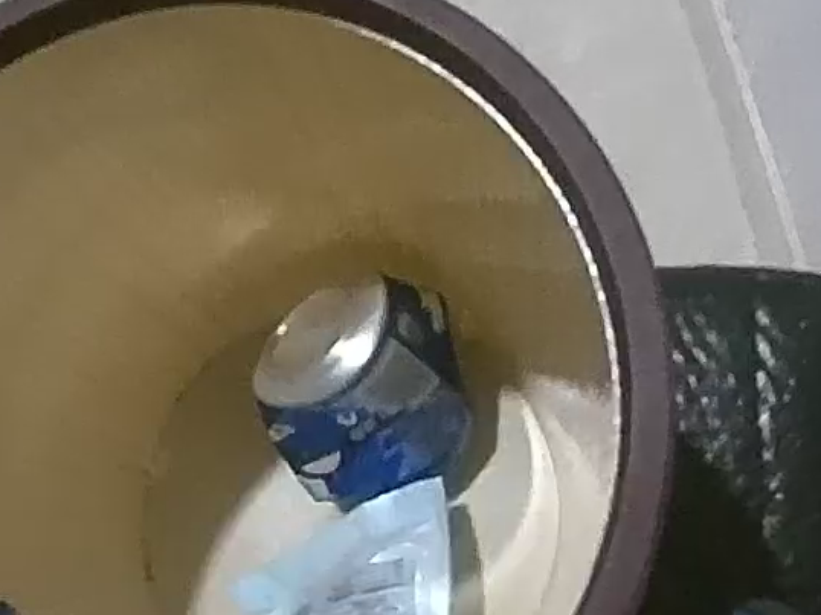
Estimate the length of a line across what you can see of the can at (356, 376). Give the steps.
Real size ≈ 8.9 cm
Edges: (336, 287), (383, 492)
Size in the image = √((383 − 336)² + (492 − 287)²) = 210 px
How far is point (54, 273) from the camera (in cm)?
38.7
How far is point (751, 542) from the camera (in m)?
0.487
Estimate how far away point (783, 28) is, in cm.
61.3
